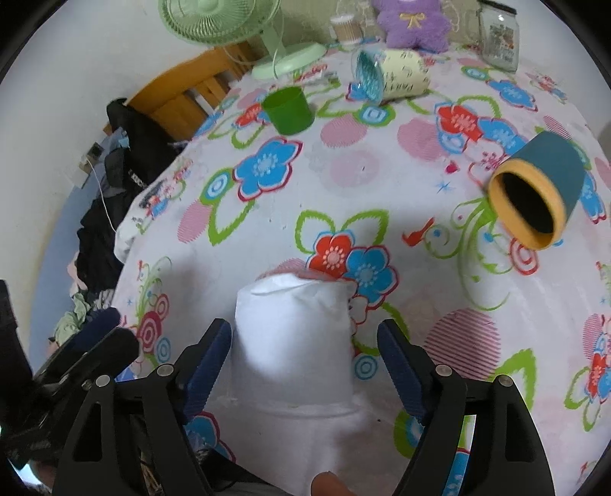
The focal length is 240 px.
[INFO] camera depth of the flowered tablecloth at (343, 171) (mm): 202
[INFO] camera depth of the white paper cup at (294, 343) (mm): 112
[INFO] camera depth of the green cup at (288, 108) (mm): 217
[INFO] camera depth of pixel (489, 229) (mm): 135
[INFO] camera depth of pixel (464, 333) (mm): 121
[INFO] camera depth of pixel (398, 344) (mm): 91
